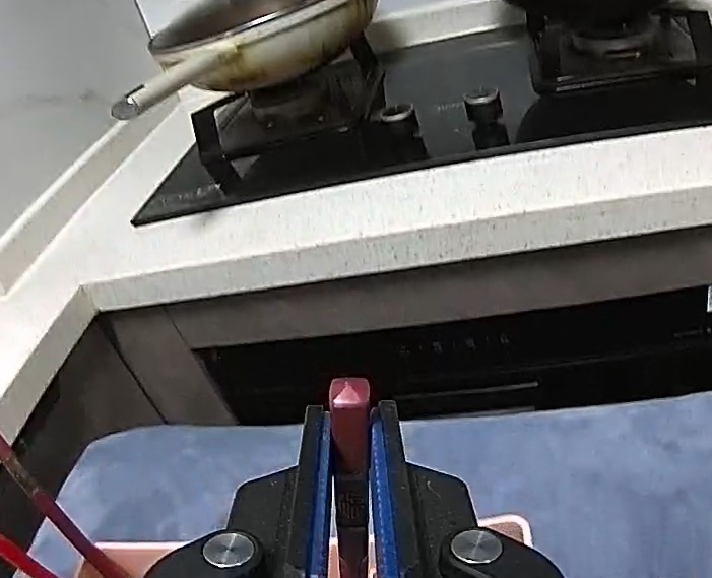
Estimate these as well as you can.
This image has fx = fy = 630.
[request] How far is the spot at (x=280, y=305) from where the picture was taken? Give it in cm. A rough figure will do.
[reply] 64
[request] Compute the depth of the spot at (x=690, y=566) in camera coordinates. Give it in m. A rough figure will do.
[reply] 0.29
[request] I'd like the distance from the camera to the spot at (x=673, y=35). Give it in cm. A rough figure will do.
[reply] 66
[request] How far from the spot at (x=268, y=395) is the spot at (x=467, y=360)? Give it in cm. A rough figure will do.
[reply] 25
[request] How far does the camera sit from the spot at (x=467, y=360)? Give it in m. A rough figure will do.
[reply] 0.65
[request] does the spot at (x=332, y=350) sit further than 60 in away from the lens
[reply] No
